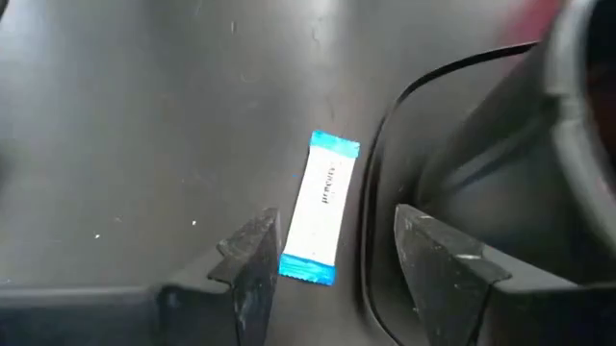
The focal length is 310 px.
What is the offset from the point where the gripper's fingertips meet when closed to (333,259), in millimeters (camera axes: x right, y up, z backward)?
(5, -35, -79)

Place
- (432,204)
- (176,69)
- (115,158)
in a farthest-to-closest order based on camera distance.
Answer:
(176,69), (115,158), (432,204)

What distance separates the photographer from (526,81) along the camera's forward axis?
0.108m

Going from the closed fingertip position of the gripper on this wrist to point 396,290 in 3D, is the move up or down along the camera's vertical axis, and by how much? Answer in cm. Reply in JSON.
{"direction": "down", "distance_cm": 5.5}

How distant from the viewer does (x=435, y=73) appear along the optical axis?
0.260 m

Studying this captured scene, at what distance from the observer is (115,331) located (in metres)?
0.036

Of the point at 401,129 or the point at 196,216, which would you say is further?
the point at 401,129

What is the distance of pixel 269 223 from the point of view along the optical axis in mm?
89

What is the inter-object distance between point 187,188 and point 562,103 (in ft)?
0.606

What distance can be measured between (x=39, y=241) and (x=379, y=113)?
9.01 inches

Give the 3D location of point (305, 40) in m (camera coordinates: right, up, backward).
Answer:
(-0.001, 0.104, -0.250)

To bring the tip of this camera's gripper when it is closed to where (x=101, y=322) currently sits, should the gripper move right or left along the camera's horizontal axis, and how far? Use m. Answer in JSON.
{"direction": "left", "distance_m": 0.034}

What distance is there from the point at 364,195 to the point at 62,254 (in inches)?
7.14

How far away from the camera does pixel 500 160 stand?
4.61 inches

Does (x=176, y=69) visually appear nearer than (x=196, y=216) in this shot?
No

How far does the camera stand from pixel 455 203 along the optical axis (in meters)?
0.148

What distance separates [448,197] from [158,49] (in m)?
0.217

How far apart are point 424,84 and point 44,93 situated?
272 mm

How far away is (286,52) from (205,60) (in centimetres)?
6.1

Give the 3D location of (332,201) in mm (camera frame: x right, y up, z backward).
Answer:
(16, -19, -201)

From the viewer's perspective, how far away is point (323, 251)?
189 mm

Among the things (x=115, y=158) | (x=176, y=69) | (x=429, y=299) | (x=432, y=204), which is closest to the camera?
(x=429, y=299)

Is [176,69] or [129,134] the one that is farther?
[176,69]

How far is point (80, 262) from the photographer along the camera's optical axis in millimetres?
172

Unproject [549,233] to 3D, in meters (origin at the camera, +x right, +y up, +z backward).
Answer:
(0.076, -0.019, -0.097)

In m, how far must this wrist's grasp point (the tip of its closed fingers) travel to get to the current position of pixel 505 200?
0.064

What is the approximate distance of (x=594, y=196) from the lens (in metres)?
0.080
